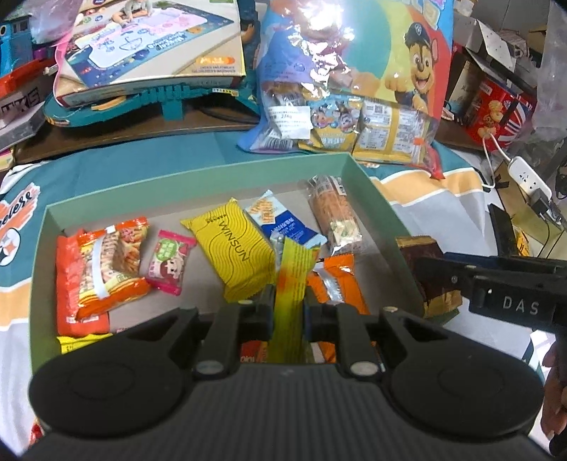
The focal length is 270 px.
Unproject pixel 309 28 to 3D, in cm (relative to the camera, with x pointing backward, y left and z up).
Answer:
(-30.8, -3.4, 29.4)

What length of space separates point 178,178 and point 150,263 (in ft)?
0.30

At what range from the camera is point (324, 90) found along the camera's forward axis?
34.9cm

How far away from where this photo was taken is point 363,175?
311mm

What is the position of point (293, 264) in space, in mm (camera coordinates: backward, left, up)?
(-149, -4, -20)

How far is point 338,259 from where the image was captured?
265 millimetres

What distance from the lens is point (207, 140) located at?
38.8cm

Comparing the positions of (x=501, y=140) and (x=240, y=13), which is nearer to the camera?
(x=240, y=13)

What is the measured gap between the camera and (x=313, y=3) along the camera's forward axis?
0.29m

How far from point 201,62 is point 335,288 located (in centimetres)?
36.7

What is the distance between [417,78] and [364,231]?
0.889ft

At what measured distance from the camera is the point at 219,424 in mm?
40

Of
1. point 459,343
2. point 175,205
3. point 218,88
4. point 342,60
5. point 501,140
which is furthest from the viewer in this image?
point 501,140

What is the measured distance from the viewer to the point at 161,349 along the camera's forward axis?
0.205 ft

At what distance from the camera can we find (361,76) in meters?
0.34

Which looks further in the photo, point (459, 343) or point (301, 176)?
point (301, 176)

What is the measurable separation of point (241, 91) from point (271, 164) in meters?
0.19

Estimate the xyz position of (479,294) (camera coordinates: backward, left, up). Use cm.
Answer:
(-10.6, -9.9, -3.4)

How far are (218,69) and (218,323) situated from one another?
386 millimetres

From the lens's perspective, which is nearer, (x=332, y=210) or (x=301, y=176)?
(x=332, y=210)

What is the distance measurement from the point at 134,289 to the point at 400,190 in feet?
1.24

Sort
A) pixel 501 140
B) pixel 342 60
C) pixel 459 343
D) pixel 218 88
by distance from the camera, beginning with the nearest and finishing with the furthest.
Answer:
pixel 459 343 → pixel 342 60 → pixel 218 88 → pixel 501 140

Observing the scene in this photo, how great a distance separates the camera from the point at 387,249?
29.5 centimetres
